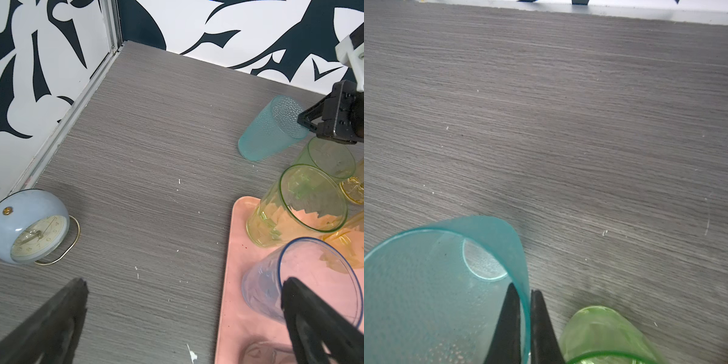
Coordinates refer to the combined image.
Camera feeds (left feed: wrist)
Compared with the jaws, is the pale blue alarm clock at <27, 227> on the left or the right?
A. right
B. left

B.

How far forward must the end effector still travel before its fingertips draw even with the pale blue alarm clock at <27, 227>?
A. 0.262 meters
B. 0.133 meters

B.

